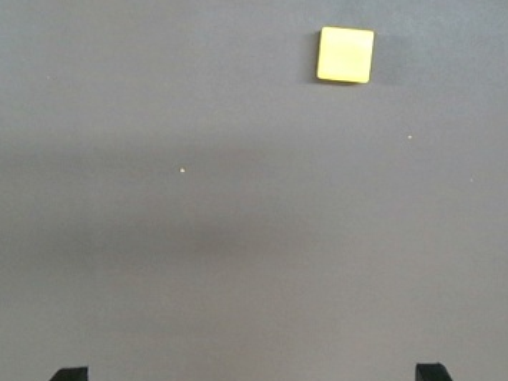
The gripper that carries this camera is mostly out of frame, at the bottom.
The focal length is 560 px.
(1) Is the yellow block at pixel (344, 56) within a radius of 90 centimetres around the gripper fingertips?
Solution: Yes.
